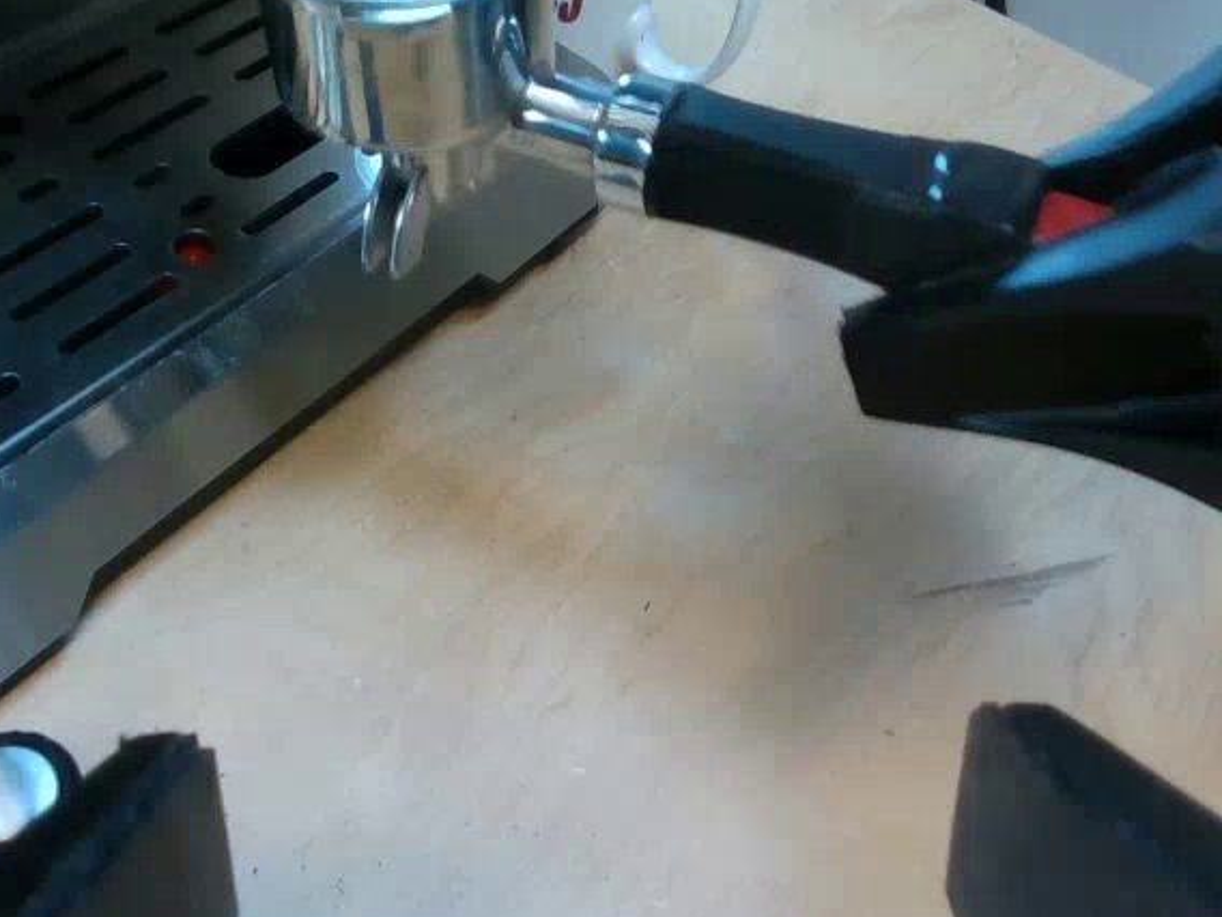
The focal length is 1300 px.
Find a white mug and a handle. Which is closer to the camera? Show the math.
White mug: pixel (603, 16), depth ≈ 48.0 cm
Handle: pixel (889, 209), depth ≈ 23.2 cm
Depths: 23.2 < 48.0
Closer to the camera: handle
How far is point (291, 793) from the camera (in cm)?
31.0
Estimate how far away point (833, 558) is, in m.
0.385
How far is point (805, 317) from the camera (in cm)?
45.1
